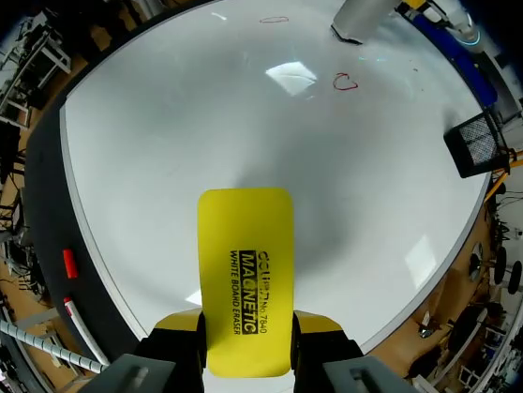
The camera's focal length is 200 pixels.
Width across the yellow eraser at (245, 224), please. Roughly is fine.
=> Maybe 4 centimetres.
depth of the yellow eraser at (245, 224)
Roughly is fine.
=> The yellow eraser at (245, 224) sits about 9 centimetres away.
